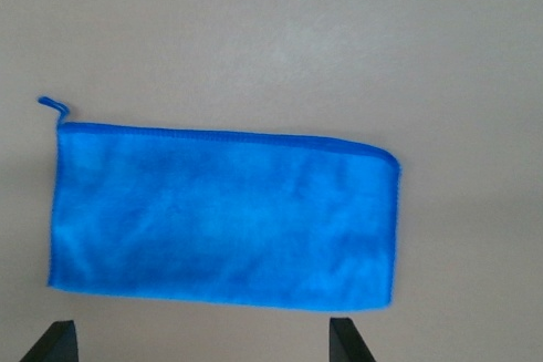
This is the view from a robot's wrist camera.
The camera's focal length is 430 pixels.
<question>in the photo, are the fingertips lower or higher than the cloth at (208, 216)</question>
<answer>lower</answer>
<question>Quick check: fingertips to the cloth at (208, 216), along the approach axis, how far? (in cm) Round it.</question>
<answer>approx. 20 cm</answer>
